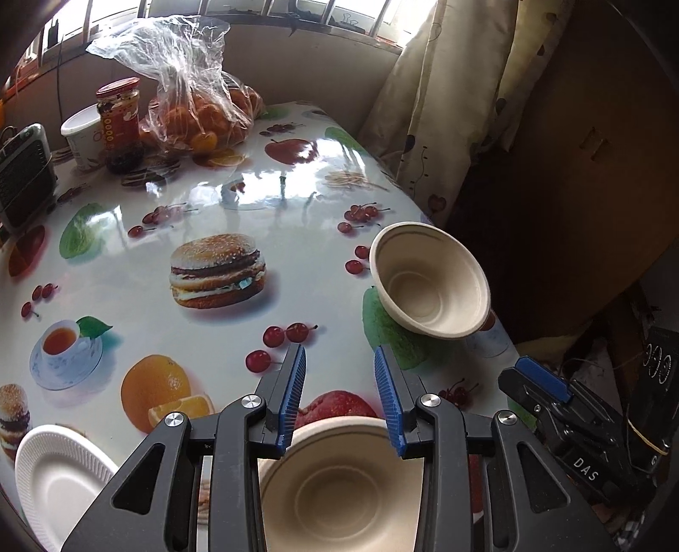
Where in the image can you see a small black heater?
(26, 178)

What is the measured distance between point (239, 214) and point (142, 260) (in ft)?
0.393

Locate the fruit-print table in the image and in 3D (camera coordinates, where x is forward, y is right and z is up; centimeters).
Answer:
(221, 348), at (19.1, -9.4, -5.1)

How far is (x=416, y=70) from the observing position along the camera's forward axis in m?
0.456

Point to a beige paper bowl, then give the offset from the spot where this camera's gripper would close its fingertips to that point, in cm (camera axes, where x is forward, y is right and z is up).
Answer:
(340, 484), offset (2.6, 0.2, -11.6)

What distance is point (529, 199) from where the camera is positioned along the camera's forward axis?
0.680 m

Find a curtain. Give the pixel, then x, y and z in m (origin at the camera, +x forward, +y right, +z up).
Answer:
(446,106), at (0.394, 0.213, 0.351)

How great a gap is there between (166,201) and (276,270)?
16.9 centimetres

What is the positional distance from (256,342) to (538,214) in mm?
919

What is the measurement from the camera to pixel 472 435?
0.061 m

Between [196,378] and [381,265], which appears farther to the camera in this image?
[381,265]

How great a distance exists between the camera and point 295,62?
1.411ft

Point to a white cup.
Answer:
(83, 136)

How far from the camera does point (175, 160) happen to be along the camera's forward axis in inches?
11.59

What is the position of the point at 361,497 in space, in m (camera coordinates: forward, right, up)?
(0.153, 0.019, -0.165)

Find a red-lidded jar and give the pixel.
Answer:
(121, 123)

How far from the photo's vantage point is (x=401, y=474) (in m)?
0.149

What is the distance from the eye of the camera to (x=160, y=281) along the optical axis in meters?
0.202

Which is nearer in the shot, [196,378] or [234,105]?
[196,378]

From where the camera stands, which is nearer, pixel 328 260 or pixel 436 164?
pixel 328 260

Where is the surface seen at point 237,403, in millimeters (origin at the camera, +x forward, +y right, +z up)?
(77, -34, -40)

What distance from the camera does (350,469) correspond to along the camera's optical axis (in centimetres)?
16.4

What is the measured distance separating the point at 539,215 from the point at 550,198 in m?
0.075
